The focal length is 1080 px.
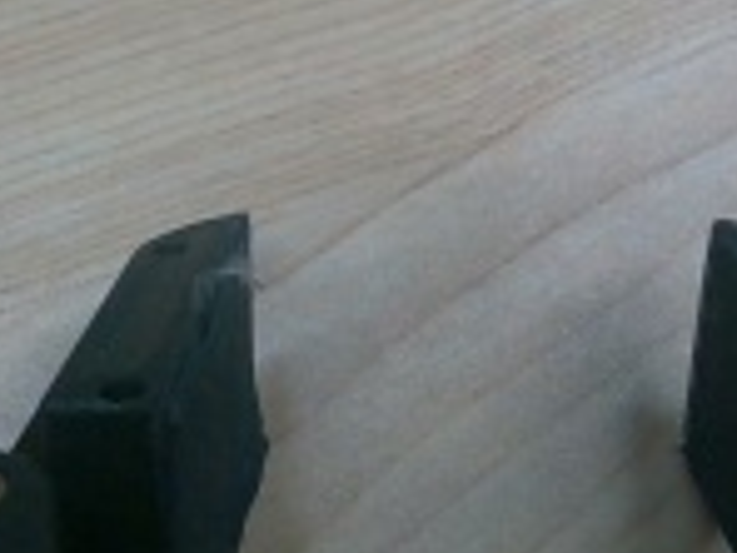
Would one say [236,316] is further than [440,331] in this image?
No

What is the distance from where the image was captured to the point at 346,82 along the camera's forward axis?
0.422 feet

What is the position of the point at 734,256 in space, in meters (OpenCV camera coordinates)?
(0.029, -0.002, 0.086)

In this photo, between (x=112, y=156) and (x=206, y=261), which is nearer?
(x=206, y=261)

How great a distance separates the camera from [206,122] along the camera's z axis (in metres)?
0.126

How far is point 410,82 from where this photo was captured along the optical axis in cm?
12.9

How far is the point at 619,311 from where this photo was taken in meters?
0.114

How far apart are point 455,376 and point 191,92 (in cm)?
4.7

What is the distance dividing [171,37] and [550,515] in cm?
7.2

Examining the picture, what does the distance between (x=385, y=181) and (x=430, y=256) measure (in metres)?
0.011

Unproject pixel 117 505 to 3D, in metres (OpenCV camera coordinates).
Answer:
(-0.016, 0.015, 0.070)

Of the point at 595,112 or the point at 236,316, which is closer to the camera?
the point at 236,316

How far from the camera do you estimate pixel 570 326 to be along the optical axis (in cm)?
11.3

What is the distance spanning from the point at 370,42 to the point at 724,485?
0.068 metres

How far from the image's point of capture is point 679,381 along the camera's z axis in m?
0.110

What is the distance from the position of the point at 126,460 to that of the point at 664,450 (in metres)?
0.059

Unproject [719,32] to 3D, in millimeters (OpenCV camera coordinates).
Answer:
(43, -30, 132)

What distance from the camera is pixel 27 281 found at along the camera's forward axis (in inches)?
4.57

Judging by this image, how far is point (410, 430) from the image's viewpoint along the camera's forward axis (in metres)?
0.108

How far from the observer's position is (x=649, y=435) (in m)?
0.107

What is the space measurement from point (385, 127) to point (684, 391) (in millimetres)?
45
